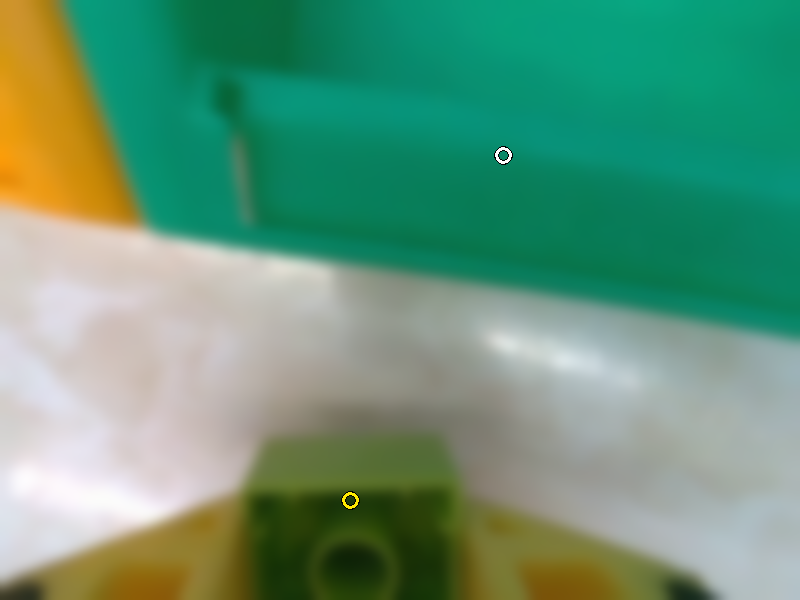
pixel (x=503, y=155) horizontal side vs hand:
right
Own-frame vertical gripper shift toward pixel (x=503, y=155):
up
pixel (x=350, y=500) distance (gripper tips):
0.8 cm
